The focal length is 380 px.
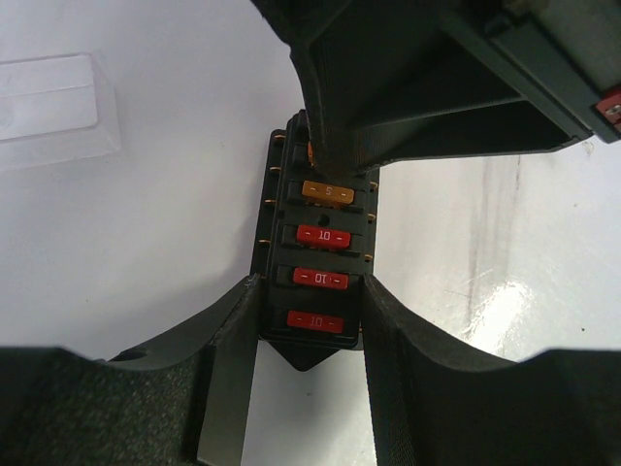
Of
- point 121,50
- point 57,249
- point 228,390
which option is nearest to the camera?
point 228,390

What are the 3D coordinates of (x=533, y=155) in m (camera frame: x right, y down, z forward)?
(0.115, -0.041, 0.195)

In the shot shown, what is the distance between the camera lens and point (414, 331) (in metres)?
0.084

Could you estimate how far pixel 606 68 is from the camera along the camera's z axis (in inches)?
2.13

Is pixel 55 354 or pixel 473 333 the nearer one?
pixel 55 354

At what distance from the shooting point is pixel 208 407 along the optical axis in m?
0.074

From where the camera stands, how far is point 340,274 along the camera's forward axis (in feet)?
0.439

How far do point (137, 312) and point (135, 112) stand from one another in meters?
0.093

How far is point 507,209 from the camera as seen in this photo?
18.6 centimetres

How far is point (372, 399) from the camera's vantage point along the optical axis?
0.110 metres

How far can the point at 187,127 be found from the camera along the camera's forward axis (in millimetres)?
178

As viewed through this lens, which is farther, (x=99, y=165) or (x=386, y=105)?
(x=99, y=165)

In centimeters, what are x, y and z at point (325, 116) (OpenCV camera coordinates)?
(0.4, -3.0, 9.8)

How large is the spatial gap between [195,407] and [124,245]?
11.2 cm

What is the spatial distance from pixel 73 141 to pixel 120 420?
164 millimetres

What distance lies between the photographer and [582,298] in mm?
180

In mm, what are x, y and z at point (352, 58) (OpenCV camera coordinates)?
(9, -37, 80)

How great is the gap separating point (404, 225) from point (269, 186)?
0.215ft

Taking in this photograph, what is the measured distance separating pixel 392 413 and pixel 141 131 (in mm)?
159

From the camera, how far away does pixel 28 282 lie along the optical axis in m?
0.155

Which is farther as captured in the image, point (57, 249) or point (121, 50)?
point (121, 50)

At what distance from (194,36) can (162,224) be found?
9.9 centimetres

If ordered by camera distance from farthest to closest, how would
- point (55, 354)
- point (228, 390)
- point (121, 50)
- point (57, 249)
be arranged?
point (121, 50) > point (57, 249) > point (228, 390) > point (55, 354)
